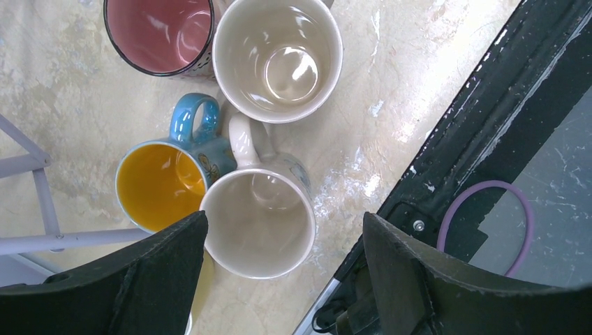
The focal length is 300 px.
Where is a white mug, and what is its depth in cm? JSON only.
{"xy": [278, 43], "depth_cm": 31.8}
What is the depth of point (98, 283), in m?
0.068
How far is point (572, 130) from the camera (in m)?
0.328
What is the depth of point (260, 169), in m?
0.225
